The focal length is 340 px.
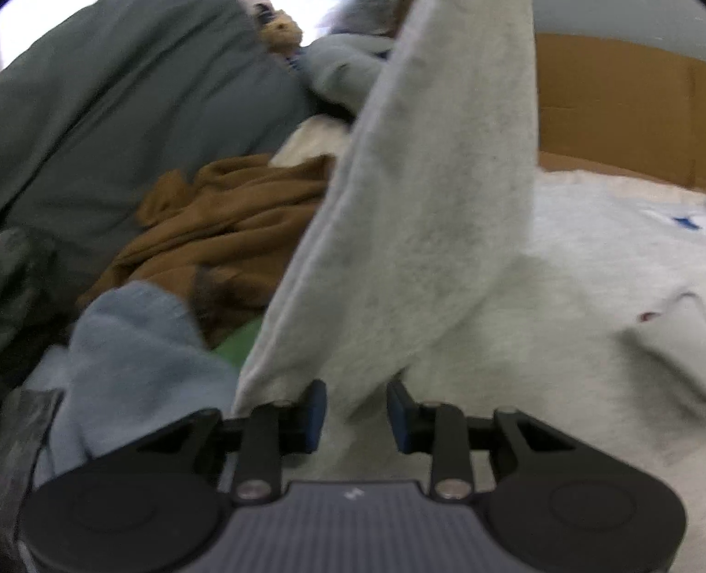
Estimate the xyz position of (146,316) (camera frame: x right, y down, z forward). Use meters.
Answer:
(-0.111, 0.015, 0.157)

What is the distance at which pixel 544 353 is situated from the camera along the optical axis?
15.3 cm

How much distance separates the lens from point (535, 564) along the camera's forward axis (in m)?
0.032

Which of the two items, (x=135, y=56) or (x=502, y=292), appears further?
(x=135, y=56)

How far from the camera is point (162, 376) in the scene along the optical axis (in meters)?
0.137

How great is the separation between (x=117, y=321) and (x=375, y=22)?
0.623 meters

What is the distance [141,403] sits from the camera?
5.05 inches

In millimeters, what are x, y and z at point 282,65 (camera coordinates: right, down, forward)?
(-107, -337, 425)

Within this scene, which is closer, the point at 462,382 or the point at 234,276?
the point at 462,382

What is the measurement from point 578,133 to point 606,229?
343 mm

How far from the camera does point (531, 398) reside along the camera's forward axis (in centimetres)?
13.5

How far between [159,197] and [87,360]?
0.206 m

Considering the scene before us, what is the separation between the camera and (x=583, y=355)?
0.146 meters

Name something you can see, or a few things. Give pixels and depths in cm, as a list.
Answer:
- brown garment [228, 233]: 21.0 cm
- light grey sweatshirt [600, 279]: 18.4 cm
- dark grey pillow [127, 123]: 28.5 cm

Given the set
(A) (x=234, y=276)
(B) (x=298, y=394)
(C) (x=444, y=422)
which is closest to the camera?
(C) (x=444, y=422)

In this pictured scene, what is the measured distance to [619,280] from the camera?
17.8 cm

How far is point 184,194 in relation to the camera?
0.296 m

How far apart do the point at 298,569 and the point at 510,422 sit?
0.069m
